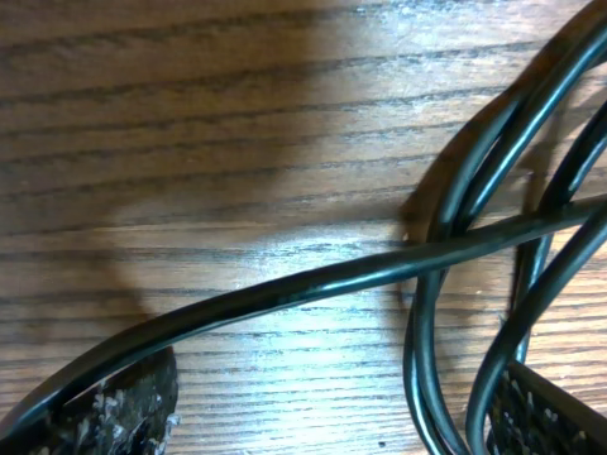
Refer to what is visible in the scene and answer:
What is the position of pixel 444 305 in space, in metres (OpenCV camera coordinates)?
(0.034, 0.019, 0.097)

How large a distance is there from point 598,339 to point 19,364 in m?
0.145

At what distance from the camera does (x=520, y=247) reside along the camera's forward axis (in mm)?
90

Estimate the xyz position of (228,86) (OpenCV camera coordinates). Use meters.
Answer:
(-0.012, -0.023, 0.069)

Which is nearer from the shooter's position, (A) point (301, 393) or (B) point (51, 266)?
(B) point (51, 266)

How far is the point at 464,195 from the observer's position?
0.264ft

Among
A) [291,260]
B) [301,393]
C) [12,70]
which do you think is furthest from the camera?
[301,393]

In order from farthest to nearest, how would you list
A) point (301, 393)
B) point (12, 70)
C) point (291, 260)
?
point (301, 393), point (291, 260), point (12, 70)

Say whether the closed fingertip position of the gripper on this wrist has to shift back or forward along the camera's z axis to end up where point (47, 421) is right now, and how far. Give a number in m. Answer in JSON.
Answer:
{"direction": "back", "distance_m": 0.032}

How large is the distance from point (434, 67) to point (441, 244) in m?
0.034

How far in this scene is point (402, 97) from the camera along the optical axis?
2.83 inches

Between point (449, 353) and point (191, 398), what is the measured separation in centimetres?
6.7

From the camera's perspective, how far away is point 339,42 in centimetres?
6.7

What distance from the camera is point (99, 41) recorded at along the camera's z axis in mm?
65

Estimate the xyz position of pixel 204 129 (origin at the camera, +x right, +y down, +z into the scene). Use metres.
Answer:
(-0.017, -0.017, 0.072)

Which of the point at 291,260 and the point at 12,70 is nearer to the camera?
the point at 12,70

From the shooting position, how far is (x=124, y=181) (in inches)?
2.99

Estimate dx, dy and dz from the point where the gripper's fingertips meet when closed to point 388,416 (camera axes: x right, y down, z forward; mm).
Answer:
(17, 20, 20)

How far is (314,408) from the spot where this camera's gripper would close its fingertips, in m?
0.023

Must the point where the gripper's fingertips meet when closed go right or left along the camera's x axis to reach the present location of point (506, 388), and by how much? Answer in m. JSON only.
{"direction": "right", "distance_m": 0.036}

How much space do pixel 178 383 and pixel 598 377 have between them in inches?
4.73

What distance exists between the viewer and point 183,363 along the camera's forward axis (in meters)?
0.099

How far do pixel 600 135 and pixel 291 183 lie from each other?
0.198 feet

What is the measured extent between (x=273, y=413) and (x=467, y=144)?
0.084 metres

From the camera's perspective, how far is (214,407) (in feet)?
0.352

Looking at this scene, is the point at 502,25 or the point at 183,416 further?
the point at 183,416

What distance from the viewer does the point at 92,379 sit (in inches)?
3.24
